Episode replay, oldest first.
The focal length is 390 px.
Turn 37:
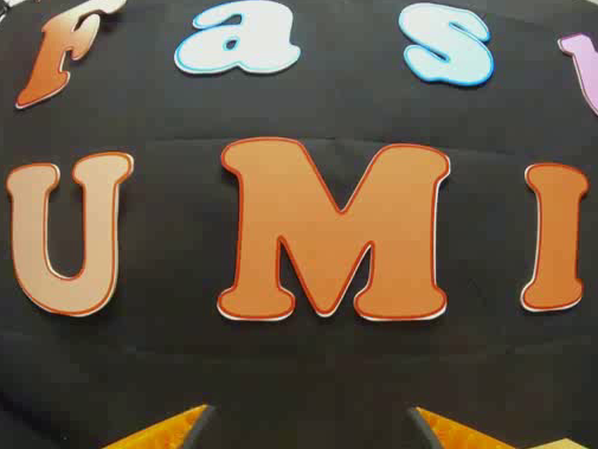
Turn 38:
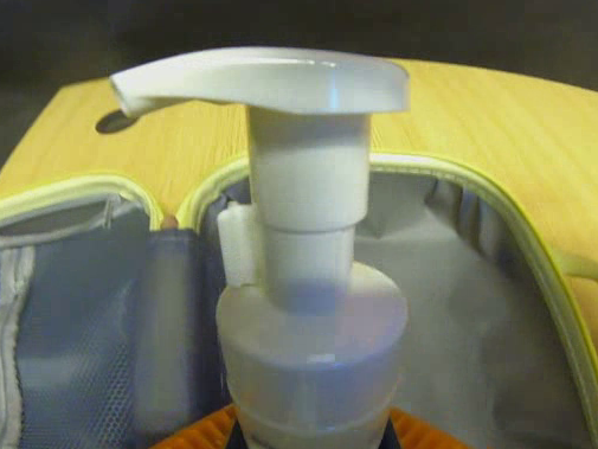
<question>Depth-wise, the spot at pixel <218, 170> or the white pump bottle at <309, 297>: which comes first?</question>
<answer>the white pump bottle at <309, 297></answer>
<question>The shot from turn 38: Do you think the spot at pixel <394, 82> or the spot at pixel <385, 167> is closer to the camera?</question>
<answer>the spot at pixel <394, 82></answer>
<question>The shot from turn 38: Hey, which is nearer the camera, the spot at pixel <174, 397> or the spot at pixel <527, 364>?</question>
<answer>the spot at pixel <174, 397></answer>
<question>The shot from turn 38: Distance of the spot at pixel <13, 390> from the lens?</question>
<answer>169 mm</answer>
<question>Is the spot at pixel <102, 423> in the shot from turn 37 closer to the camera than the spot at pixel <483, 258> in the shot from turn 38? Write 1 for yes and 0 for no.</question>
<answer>0</answer>
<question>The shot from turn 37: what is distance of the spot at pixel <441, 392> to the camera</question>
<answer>598 mm</answer>
